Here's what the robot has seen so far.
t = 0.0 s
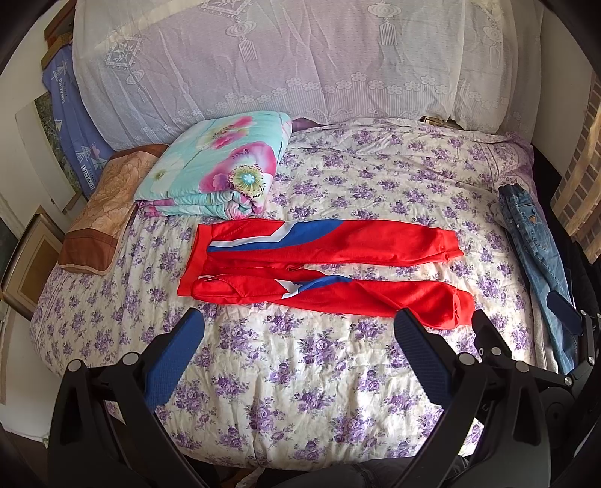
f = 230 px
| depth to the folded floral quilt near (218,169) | 0.548 metres. |
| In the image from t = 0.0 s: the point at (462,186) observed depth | 0.590 metres. |
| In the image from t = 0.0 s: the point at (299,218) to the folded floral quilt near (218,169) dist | 0.248 metres. |
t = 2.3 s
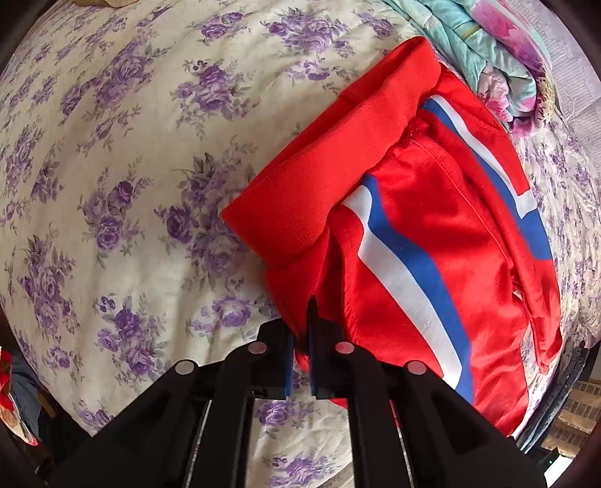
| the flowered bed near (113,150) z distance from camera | 0.101 metres. |
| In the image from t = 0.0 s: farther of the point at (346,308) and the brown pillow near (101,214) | The brown pillow near (101,214). |
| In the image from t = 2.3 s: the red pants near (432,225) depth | 0.130 metres. |
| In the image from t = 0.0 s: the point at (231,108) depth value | 0.723 metres. |
